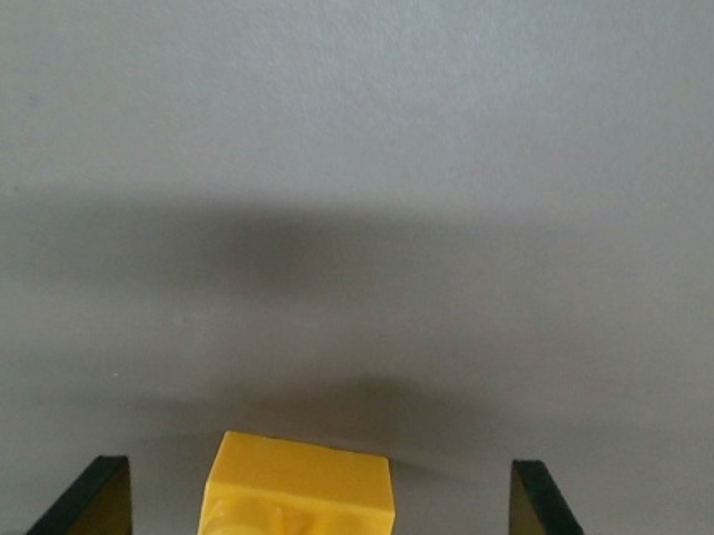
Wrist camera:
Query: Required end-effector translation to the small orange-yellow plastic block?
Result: left 1.1 centimeters, down 3.2 centimeters and forward 3.9 centimeters
